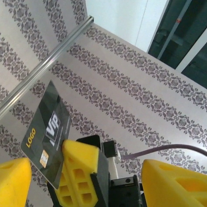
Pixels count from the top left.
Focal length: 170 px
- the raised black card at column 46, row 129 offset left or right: left: 1.2 inches
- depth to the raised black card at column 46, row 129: 5.3 inches
